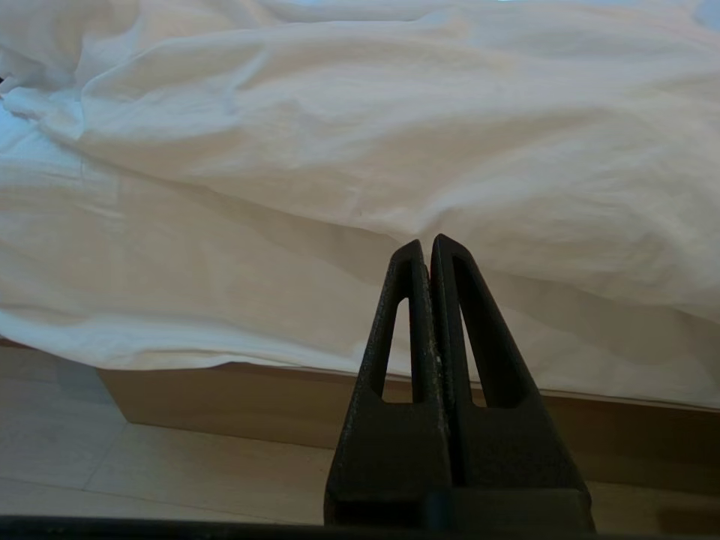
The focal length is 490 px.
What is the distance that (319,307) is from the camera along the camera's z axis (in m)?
0.524

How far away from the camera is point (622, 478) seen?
2.202ft

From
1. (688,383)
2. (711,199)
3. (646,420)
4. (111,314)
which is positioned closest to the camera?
(711,199)

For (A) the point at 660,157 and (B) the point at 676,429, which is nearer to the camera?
(A) the point at 660,157

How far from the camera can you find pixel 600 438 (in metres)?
0.584

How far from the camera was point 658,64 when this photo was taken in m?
0.373

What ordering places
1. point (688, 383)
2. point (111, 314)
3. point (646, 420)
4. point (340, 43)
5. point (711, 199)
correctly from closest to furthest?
point (711, 199) → point (340, 43) → point (688, 383) → point (646, 420) → point (111, 314)

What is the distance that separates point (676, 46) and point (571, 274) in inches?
7.95

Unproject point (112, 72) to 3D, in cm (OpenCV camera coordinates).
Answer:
(-22.7, -18.2, 45.9)

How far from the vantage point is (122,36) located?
467 mm

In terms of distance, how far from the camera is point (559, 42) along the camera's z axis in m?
0.409

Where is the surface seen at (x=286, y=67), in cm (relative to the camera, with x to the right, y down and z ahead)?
(-6.0, -16.8, 40.8)

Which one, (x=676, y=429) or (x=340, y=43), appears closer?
(x=340, y=43)

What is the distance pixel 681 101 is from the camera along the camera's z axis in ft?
1.143

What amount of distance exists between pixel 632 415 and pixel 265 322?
42.5cm

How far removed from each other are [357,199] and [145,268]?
0.294 m

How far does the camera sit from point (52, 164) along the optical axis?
0.522 meters

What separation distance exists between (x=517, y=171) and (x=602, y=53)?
13.9 centimetres

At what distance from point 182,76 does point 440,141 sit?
238mm

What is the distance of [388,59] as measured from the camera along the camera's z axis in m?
0.404

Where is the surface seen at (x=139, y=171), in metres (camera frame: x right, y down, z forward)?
(-0.210, -0.094, 0.475)

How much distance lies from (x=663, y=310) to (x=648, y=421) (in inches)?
7.19

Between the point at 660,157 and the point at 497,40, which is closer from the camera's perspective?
the point at 660,157
